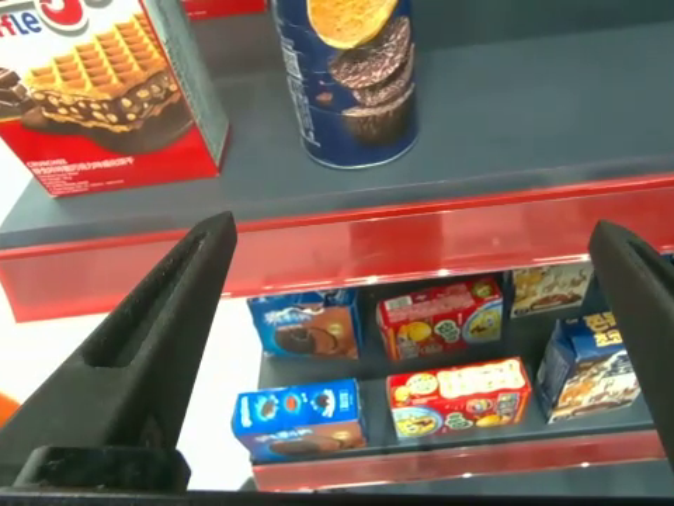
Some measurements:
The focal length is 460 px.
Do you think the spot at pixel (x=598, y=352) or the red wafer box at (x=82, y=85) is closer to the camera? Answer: red wafer box at (x=82, y=85)
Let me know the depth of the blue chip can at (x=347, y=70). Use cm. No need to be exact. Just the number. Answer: 20
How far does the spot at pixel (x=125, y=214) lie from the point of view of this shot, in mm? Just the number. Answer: 236
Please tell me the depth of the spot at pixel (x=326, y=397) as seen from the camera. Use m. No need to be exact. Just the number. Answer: 0.47
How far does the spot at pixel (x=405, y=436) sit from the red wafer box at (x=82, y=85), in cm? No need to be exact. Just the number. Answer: 43
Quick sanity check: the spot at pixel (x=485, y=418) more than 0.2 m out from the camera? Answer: Yes
